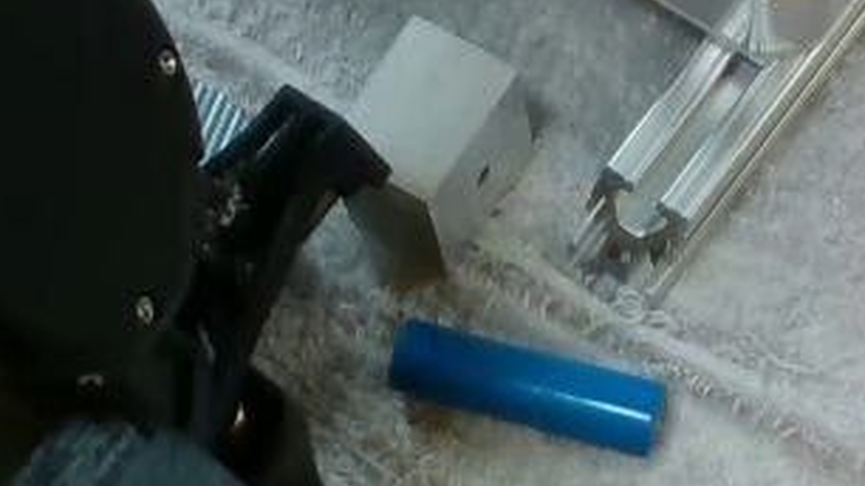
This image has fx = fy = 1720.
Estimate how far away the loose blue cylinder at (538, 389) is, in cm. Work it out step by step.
Real size ~ 6.6 cm
Edges: (392, 352), (663, 422)
Apparent size = sqrt((663 - 392)**2 + (422 - 352)**2) = 280 px
Distance = focal length * real size / apparent size = 1720 * 6.6 / 280 = 40.5 cm
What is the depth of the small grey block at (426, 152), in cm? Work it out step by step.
Real size ~ 5.5 cm
Edges: (368, 239), (492, 54)
Apparent size = sqrt((492 - 368)**2 + (239 - 54)**2) = 223 px
Distance = focal length * real size / apparent size = 1720 * 5.5 / 223 = 42.4 cm
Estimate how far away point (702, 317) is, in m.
0.412
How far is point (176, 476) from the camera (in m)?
0.250
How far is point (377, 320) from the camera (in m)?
0.423
